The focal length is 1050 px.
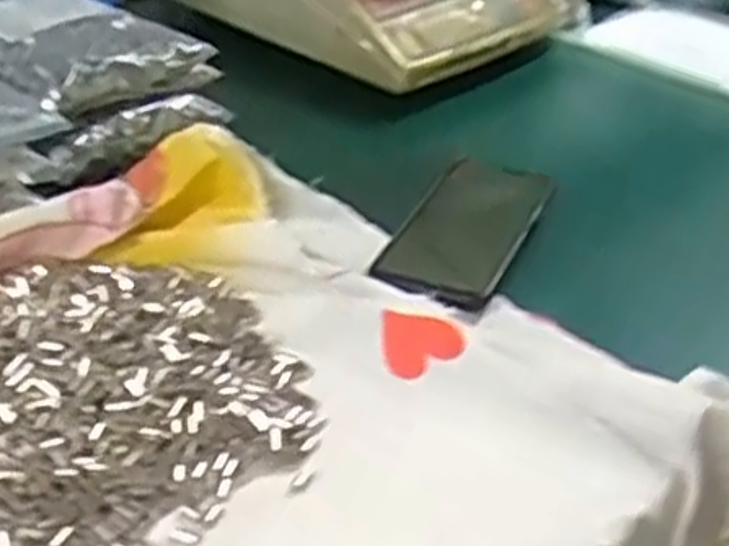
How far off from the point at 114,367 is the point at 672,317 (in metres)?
0.988

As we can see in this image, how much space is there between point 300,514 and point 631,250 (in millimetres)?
859

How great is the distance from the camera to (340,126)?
36.09 inches

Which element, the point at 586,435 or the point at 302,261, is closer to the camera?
the point at 586,435

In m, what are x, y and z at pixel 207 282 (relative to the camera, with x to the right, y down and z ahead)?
(-0.093, 0.006, 0.619)

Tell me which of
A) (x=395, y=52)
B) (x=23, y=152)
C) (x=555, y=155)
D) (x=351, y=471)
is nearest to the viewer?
(x=351, y=471)

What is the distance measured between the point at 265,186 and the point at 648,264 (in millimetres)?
717

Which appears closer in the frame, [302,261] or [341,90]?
[302,261]

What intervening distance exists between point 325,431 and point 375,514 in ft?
0.183

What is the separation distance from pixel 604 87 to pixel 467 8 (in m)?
0.180

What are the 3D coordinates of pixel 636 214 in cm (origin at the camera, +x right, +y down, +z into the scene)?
(30.4, -6.6, 118.3)

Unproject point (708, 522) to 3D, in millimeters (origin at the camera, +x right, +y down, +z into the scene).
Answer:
(181, 131, 561)

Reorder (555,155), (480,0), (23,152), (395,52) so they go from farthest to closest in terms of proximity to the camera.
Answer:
1. (555,155)
2. (480,0)
3. (395,52)
4. (23,152)

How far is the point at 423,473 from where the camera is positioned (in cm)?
49.6

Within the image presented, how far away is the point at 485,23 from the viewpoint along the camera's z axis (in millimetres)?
918

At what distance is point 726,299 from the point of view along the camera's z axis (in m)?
1.320

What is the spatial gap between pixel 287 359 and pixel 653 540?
0.670 feet

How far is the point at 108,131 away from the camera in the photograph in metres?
0.663

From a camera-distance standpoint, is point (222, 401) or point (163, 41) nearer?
point (222, 401)

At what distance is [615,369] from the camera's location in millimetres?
550

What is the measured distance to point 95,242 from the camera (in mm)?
615

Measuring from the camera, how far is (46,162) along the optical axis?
621mm

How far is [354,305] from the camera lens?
598 mm
